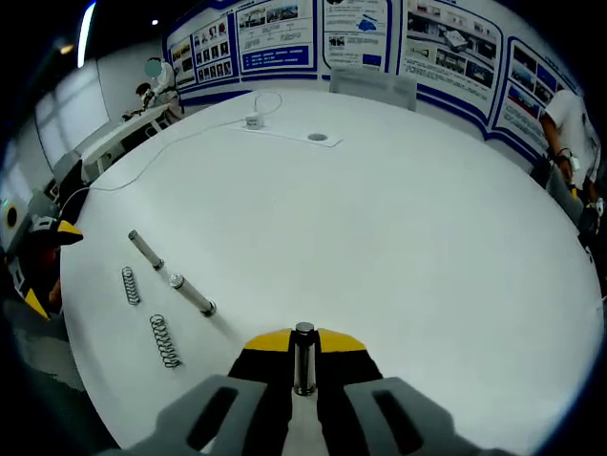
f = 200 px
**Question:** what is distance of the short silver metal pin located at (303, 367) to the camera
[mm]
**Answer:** 108 millimetres

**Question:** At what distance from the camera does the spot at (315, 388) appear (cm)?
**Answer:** 11.7 centimetres

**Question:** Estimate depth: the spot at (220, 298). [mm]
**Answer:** 168 millimetres

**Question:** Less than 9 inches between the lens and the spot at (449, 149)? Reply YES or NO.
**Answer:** NO

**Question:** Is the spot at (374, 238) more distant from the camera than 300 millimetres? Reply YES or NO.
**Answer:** NO

